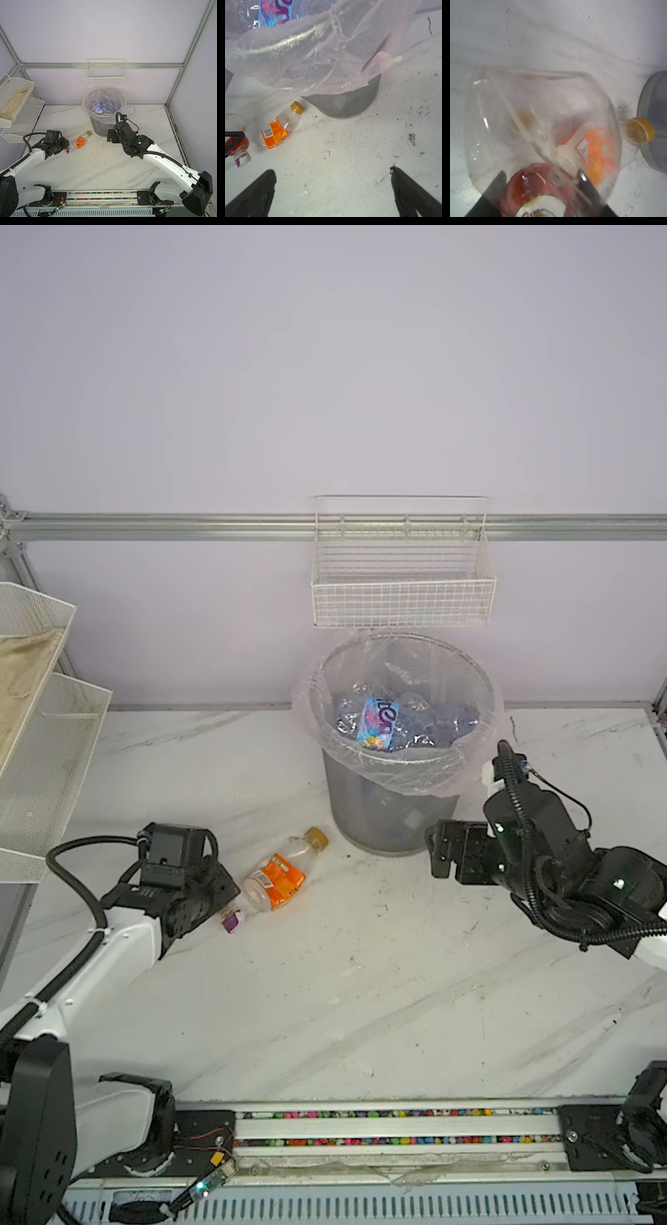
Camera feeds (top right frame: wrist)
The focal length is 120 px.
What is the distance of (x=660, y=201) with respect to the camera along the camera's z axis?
31.5 cm

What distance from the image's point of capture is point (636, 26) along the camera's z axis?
0.267 metres

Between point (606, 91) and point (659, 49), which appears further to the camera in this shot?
point (659, 49)

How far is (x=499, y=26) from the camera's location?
137 millimetres

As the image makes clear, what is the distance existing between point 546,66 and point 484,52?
0.253 feet

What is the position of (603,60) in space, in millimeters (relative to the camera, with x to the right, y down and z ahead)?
(76, -77, 223)

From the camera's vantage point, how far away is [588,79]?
20.5cm

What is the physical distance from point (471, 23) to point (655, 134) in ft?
1.045

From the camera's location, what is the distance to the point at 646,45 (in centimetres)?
28.5

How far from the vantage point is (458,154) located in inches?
4.60

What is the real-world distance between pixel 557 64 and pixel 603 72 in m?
0.089

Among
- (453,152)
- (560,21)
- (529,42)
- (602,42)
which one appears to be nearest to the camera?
(453,152)

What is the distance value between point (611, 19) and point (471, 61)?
9.39 inches

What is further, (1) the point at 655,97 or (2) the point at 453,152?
(1) the point at 655,97

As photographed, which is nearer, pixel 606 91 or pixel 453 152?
pixel 453 152

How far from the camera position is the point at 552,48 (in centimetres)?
17.3

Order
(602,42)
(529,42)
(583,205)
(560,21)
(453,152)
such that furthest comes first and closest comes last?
(602,42) → (560,21) → (529,42) → (453,152) → (583,205)

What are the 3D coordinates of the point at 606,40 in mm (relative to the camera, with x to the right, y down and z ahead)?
(80, -110, 225)

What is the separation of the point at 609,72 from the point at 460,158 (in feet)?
0.807

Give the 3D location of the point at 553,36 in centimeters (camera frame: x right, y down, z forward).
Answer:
(-0.9, -9.5, 17.3)

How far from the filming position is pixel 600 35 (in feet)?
0.714

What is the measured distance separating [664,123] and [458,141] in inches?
11.91

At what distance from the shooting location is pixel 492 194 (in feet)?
0.214
